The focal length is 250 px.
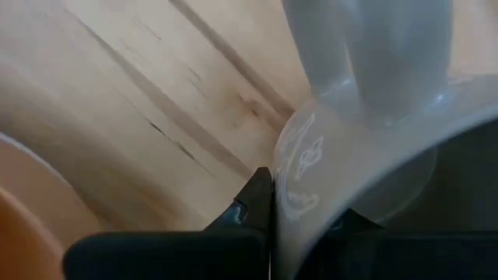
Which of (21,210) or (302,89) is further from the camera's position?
(302,89)

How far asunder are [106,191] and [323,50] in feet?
0.490

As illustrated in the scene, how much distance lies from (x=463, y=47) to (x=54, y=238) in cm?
23.2

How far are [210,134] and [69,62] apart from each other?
0.083 meters

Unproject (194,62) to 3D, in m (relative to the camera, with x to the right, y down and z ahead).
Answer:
(-0.029, -0.042, 0.137)

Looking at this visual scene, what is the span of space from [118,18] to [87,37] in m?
0.019

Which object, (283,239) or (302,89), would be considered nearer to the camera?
(283,239)

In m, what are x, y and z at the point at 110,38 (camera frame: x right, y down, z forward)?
(-0.072, -0.053, 0.131)

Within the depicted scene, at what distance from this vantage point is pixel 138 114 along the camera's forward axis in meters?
0.142

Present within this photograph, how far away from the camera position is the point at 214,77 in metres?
0.140

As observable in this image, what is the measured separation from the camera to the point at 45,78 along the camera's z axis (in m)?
0.134

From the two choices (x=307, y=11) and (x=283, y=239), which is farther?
(x=307, y=11)

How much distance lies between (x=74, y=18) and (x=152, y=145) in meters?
0.075

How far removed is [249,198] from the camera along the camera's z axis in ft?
0.246

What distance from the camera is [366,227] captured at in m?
0.060

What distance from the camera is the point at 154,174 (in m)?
0.151

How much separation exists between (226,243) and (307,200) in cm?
4.5

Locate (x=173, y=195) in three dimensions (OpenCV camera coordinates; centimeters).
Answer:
(-4.6, 3.5, 15.5)

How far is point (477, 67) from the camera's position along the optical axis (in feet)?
0.487

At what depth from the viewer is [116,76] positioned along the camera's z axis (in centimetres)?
13.6

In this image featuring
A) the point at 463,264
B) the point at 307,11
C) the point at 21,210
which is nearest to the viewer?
the point at 463,264

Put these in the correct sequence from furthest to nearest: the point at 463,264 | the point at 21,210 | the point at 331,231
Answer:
the point at 21,210 > the point at 331,231 > the point at 463,264

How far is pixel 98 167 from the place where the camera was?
0.484 feet
